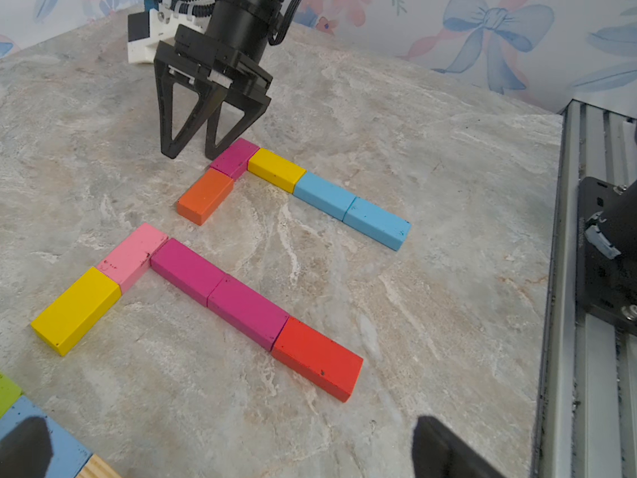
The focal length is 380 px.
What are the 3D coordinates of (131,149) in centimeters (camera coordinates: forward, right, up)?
(39.1, -21.1, 9.5)

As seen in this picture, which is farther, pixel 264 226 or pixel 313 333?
pixel 264 226

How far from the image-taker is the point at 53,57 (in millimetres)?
463

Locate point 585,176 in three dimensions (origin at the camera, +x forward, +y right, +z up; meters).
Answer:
(0.526, 0.303, 0.071)

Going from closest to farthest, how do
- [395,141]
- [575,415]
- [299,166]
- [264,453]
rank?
[264,453] → [575,415] → [299,166] → [395,141]

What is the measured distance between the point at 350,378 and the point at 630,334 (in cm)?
26.1

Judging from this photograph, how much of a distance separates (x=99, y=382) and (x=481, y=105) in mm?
593

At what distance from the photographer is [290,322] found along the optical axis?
296 millimetres

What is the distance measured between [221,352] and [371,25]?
0.618 metres

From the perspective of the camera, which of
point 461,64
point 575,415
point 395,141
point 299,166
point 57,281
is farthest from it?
point 461,64

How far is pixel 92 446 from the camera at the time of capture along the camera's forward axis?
0.223 meters

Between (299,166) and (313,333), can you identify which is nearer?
(313,333)

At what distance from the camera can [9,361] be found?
23.4cm

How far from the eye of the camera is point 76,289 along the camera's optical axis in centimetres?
26.3

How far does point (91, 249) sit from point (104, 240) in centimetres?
1.4

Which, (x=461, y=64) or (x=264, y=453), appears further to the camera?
(x=461, y=64)

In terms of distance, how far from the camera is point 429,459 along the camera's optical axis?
98 millimetres

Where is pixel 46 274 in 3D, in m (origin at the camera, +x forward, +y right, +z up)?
(0.279, -0.227, -0.029)

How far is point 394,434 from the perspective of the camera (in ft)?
0.934

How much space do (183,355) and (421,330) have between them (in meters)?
0.194

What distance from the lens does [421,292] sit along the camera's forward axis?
1.204ft

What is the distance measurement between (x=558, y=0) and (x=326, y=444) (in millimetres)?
635

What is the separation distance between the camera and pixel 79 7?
1.783 feet
